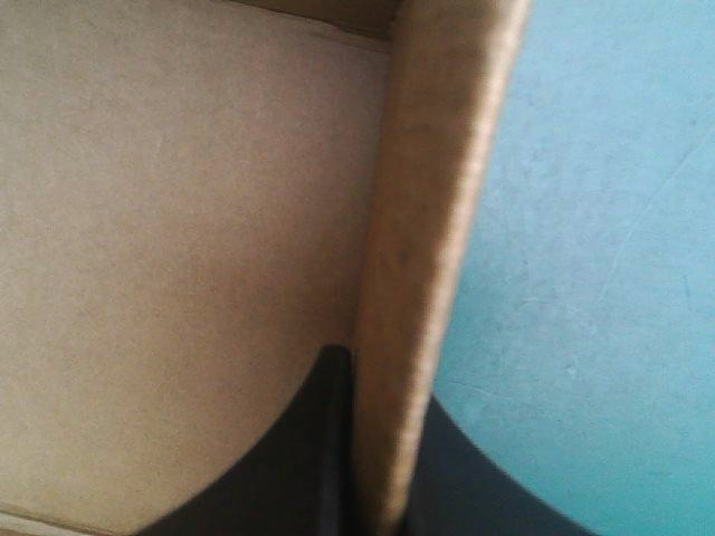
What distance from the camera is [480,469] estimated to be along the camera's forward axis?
75 mm

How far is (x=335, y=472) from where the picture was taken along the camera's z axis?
75mm

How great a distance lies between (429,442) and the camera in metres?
0.082

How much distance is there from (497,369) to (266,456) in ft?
0.378

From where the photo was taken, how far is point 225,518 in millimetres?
61

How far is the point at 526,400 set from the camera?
177mm

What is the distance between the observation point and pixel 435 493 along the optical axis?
6.8 centimetres

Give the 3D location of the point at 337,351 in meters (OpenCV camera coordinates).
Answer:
(-0.004, 0.023, 0.114)

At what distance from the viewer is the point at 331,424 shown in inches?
3.38

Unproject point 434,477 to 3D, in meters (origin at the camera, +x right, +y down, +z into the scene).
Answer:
(0.010, 0.031, 0.072)

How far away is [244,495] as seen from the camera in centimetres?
6.7

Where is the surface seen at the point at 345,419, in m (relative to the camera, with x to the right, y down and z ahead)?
(-0.002, 0.030, 0.093)

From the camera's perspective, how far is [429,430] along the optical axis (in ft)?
0.279
